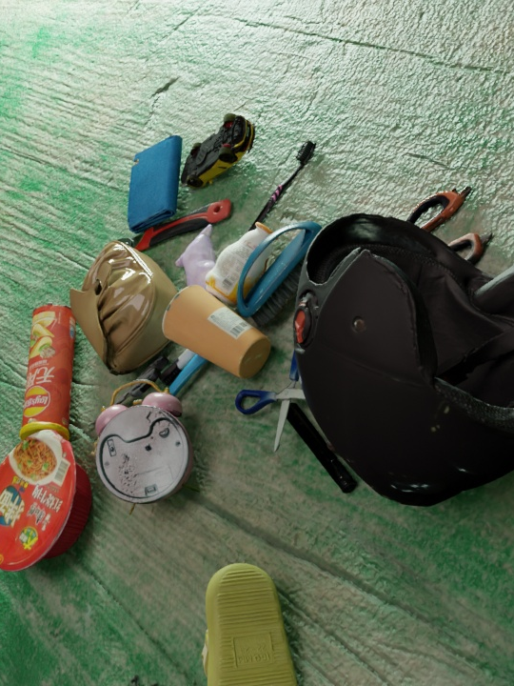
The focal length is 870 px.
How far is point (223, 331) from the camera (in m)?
1.031
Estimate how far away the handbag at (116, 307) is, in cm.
122.7
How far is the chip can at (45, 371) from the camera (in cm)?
130.1
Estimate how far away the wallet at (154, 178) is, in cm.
133.5
